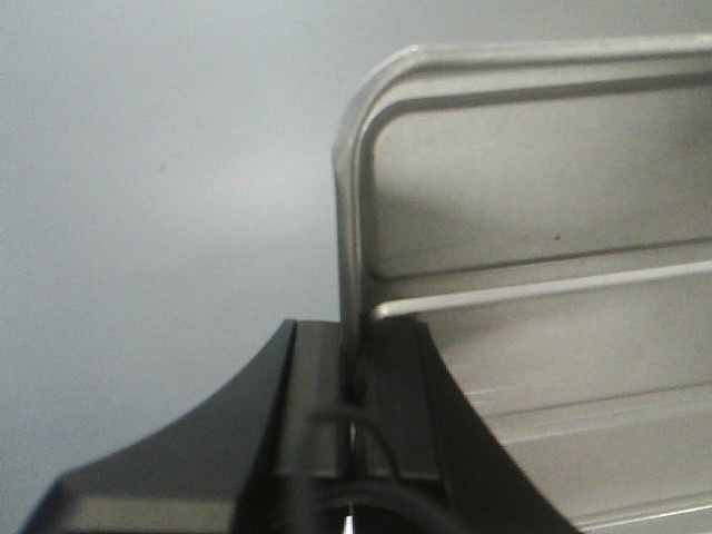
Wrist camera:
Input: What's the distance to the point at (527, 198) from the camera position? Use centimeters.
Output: 14.5 cm
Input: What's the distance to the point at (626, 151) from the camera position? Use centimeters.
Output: 14.2 cm
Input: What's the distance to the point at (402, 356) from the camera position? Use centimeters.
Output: 10.4 cm
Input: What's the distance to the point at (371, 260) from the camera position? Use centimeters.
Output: 13.5 cm
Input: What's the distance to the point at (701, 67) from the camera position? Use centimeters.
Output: 13.3 cm
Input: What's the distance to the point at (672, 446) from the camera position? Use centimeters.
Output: 19.2 cm
